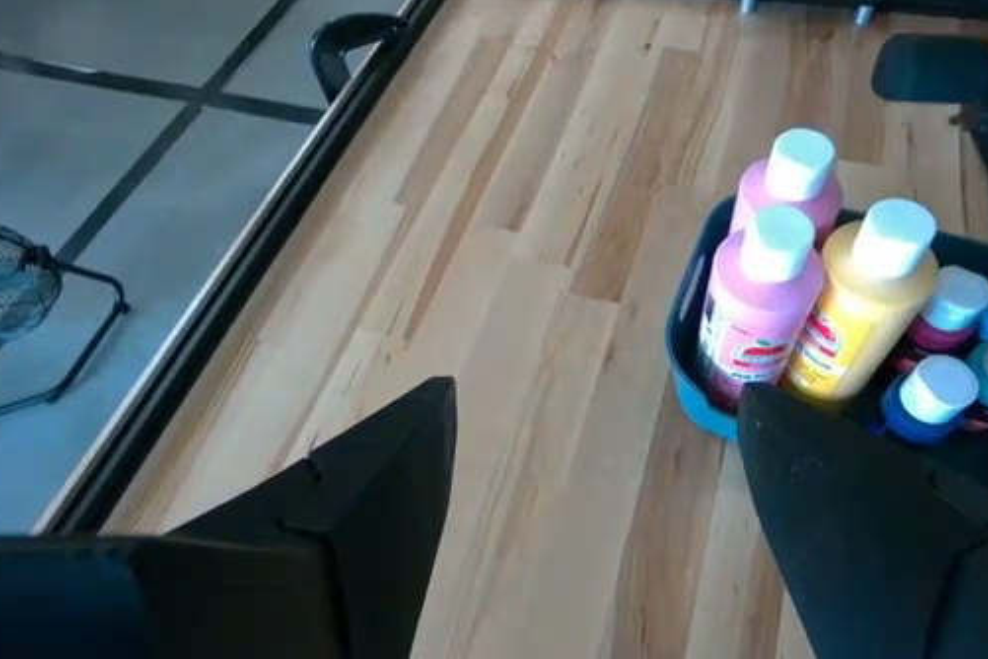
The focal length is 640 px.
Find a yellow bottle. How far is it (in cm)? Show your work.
Location: (878, 257)
Edge pixels: (825, 289), (914, 316)
Apparent size = sqrt((914 - 825)^2 + (316 - 289)^2) = 93 px
Physical size ≈ 3.9 cm
Distance from the camera = focal length * physical size / apparent size = 640 * 3.9 / 93 = 26.8 cm
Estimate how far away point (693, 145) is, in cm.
52.6
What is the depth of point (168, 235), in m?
1.705
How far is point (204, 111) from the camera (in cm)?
198.4
